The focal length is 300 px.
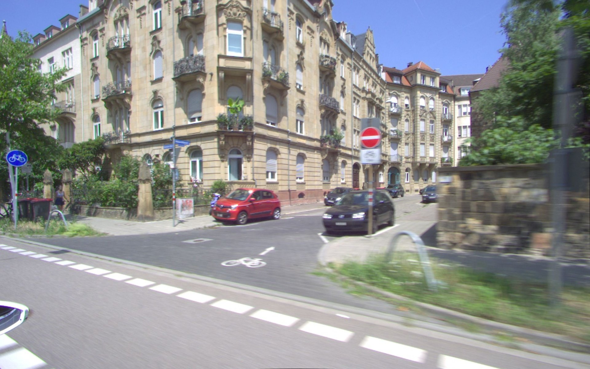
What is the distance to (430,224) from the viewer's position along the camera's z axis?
12153 millimetres

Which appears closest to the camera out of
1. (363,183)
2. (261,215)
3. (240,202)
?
(240,202)

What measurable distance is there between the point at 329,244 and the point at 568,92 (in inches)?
240

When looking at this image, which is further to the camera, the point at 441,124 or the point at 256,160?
the point at 441,124

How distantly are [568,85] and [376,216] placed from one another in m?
7.25

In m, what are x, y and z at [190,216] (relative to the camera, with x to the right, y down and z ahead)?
(-5.26, 1.26, 15.17)

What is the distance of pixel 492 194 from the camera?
6.55m

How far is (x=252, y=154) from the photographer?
19.7 meters

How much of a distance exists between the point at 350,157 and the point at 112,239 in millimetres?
27765

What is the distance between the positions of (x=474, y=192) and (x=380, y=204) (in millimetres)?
3865

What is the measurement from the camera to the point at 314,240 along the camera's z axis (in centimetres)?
949

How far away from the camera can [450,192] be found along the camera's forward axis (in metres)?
6.94

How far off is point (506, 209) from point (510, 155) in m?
4.45

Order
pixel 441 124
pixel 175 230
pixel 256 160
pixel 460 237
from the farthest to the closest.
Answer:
pixel 441 124 > pixel 256 160 > pixel 175 230 > pixel 460 237

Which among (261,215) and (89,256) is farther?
(261,215)

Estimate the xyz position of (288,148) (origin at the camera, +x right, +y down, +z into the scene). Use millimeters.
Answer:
(-556, -3054, 22981)

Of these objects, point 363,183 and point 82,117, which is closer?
point 82,117

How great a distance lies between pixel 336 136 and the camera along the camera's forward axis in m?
29.2

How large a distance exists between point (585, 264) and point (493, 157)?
5477 mm

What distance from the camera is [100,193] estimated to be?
51.0 feet

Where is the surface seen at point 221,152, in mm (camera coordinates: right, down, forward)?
(-4712, -2293, 19191)

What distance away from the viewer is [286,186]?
22828mm

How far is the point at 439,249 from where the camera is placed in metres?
7.06
